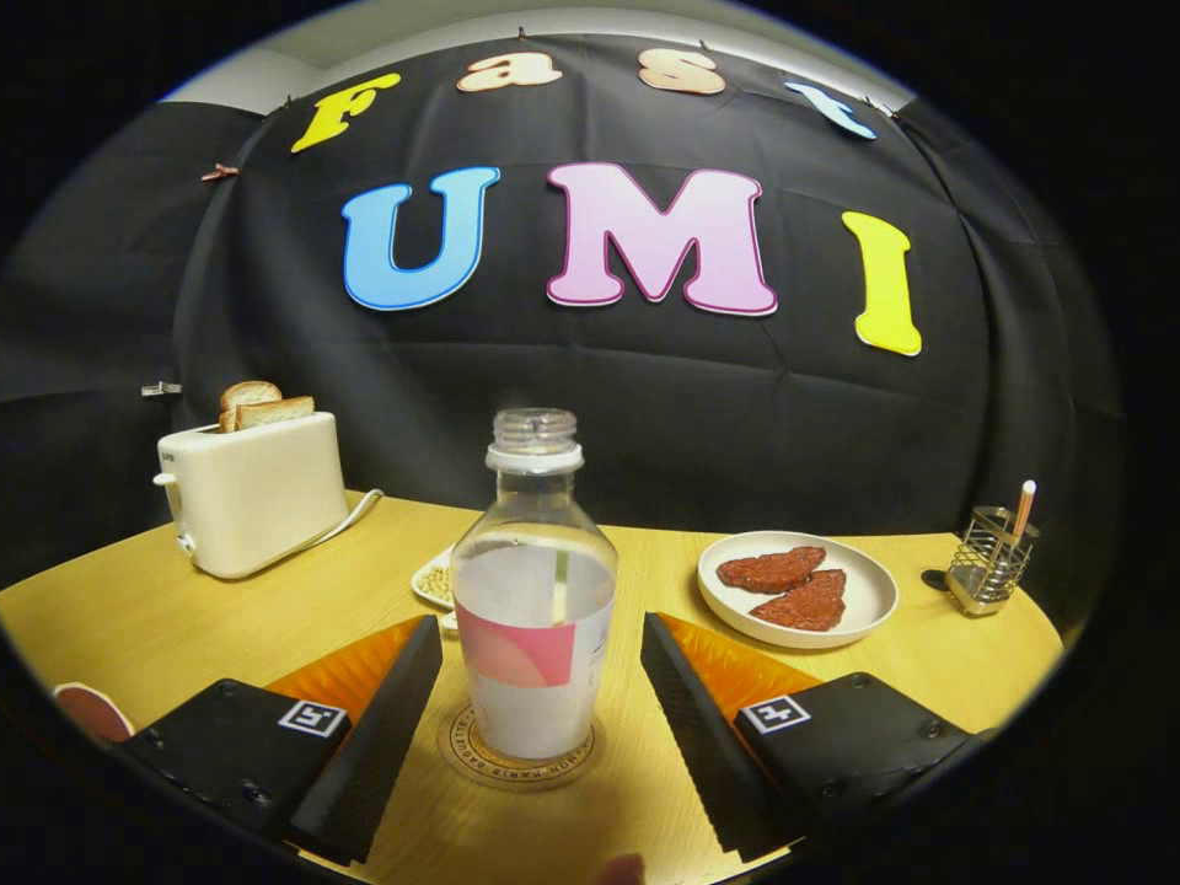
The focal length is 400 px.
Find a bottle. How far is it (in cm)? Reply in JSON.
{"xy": [534, 590], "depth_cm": 11.3}
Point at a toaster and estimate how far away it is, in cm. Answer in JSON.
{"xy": [255, 491], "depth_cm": 33.1}
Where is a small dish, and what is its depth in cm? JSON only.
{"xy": [433, 577], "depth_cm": 33.3}
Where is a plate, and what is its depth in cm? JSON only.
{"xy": [864, 604], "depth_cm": 25.5}
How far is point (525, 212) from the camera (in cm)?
51.4
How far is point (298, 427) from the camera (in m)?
0.386
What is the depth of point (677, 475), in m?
0.565
